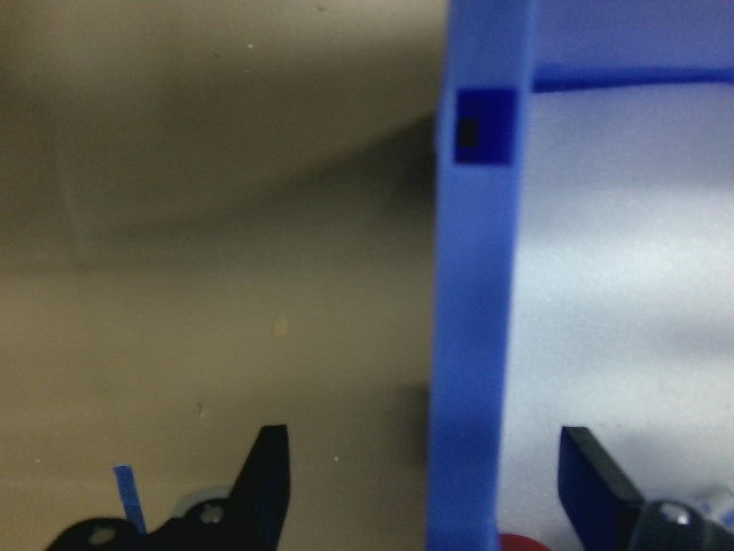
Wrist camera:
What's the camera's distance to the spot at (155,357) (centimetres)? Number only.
24.9
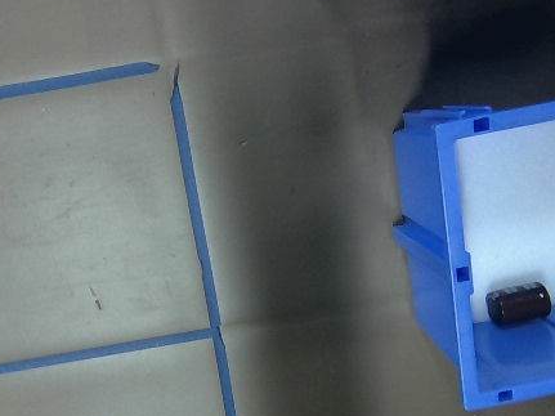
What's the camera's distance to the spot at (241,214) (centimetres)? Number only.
52.2
